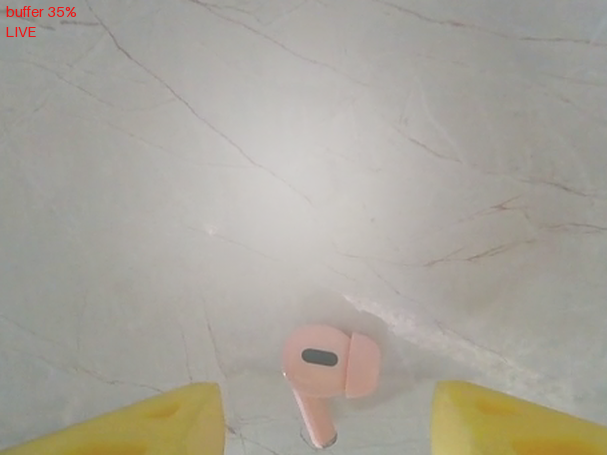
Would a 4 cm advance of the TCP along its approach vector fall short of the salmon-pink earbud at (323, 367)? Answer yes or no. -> No
